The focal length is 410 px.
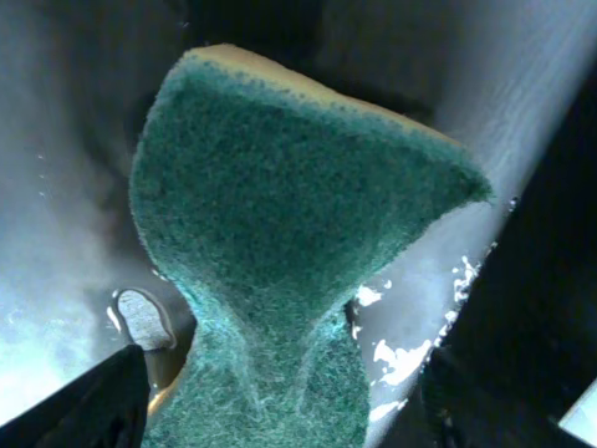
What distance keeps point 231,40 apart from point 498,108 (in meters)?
0.067

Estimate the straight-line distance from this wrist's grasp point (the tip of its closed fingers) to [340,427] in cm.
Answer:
2.8

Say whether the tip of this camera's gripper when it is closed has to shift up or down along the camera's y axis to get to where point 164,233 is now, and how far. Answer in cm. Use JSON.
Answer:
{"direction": "up", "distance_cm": 3.2}

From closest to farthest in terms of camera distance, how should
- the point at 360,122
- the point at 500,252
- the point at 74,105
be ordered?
the point at 360,122, the point at 74,105, the point at 500,252

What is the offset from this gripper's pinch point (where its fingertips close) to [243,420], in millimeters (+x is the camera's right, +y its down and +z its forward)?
(-10, 15, 4)

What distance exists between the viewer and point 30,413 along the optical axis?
6.1 cm

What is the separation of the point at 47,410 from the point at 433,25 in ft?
0.347

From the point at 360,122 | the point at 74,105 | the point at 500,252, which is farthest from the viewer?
the point at 500,252

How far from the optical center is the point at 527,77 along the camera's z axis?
9.9 cm

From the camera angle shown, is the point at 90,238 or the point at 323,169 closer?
the point at 323,169

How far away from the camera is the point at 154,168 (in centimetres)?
6.9

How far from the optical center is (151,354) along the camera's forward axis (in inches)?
4.92

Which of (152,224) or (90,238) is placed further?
(90,238)

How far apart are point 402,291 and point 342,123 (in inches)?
2.90

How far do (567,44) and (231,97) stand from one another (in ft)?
0.278

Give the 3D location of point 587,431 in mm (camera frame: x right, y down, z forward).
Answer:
(116, 83, 164)

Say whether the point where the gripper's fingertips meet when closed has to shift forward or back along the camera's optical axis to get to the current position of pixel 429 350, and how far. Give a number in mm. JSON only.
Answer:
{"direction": "forward", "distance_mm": 42}

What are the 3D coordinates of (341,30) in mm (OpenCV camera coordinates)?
(9, -43, 89)

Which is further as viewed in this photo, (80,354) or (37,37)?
(80,354)

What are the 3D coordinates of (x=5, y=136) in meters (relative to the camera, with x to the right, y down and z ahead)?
(-0.068, -0.021, 0.091)

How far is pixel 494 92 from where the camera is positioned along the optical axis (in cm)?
10.0

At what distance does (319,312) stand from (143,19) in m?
0.072

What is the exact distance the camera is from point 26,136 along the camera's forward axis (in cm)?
9.2

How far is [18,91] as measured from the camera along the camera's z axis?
0.286ft

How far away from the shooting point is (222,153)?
0.216 feet

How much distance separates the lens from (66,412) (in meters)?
0.062

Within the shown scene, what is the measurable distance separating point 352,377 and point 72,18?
0.342 ft
